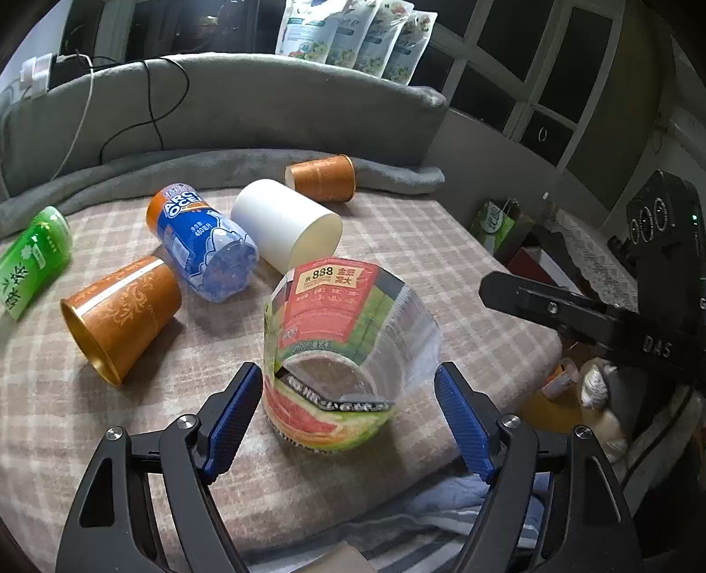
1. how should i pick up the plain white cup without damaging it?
grip it lightly around the sides so the thin wall doesn't get crushed.
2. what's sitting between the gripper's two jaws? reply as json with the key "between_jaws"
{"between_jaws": "a colourful cup with a red and green label"}
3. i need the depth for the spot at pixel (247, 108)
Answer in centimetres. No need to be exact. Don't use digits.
thirty-one centimetres
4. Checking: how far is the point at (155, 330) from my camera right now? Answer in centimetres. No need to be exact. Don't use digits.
fifteen centimetres
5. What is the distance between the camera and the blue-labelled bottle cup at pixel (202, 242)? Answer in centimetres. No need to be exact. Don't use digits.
eighteen centimetres
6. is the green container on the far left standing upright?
no, it's lying on its side
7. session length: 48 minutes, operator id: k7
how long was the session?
the session lasted 48 minutes.
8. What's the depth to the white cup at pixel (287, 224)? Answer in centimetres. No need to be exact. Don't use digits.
twenty-two centimetres
